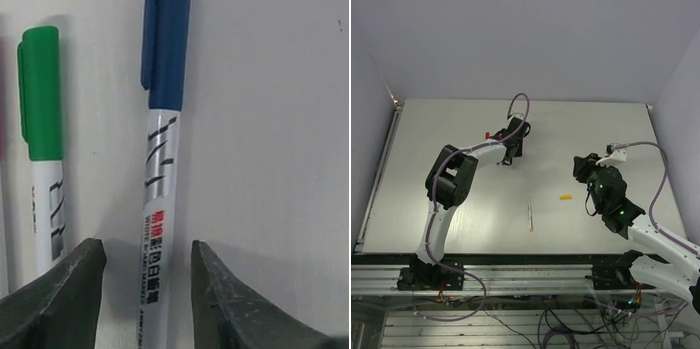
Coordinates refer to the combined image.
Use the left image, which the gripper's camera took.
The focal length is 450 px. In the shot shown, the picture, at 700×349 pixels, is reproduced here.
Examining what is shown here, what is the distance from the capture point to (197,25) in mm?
153

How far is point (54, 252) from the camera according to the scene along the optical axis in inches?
5.79

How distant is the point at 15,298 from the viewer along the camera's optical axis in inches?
3.69

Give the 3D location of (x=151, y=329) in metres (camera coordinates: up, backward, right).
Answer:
(-0.052, -0.149, -0.008)

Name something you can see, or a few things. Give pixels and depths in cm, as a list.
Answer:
- blue-capped pen (158, 194): 14.9 cm
- green-capped pen (46, 148): 14.5 cm

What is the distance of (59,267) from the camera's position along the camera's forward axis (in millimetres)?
117

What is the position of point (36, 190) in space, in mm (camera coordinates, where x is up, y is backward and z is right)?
(-5, -147, -45)

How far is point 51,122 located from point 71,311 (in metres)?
0.07

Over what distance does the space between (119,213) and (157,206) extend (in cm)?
1.5

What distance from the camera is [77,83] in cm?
15.4

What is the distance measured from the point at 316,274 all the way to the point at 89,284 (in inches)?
3.03

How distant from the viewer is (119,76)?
6.04 inches

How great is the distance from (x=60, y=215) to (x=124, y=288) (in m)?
0.03

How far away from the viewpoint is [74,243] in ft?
0.51

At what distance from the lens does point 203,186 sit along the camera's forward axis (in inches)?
6.05
